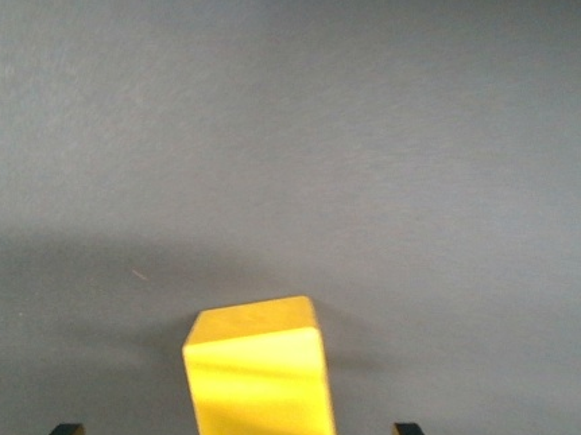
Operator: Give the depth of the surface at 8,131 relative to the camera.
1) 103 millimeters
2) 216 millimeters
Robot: 2)
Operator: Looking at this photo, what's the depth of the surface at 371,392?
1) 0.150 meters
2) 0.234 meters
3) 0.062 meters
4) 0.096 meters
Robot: 2)
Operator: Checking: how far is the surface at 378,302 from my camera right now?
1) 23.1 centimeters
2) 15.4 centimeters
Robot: 1)
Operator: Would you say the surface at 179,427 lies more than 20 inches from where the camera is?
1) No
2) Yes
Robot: 1)
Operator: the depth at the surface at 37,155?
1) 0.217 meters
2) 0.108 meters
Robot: 1)
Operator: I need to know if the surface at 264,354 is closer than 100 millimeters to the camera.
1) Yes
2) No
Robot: 2)
